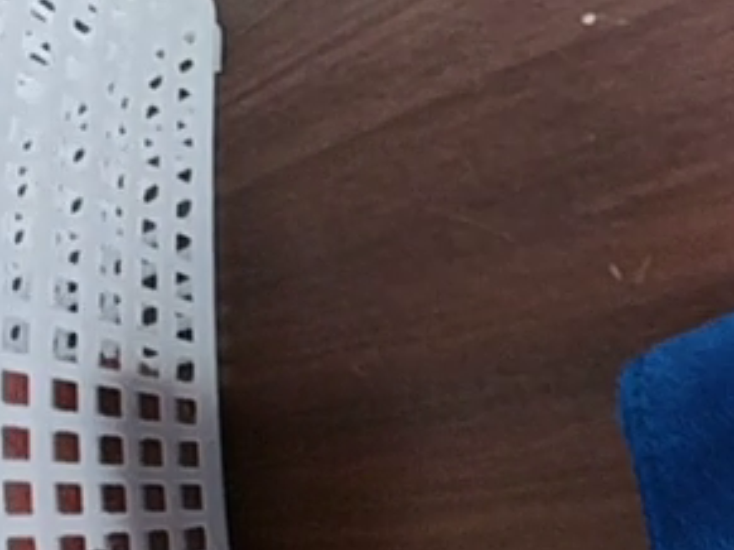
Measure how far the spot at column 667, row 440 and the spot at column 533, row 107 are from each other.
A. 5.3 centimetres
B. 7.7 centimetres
B. 7.7 centimetres
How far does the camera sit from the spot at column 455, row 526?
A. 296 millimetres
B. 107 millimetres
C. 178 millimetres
C. 178 millimetres
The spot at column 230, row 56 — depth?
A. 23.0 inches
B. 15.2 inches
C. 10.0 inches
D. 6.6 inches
C. 10.0 inches
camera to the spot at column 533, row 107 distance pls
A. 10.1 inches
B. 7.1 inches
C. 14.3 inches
B. 7.1 inches
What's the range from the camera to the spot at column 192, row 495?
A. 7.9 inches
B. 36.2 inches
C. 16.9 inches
A. 7.9 inches
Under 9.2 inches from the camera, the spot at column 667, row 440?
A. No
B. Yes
B. Yes
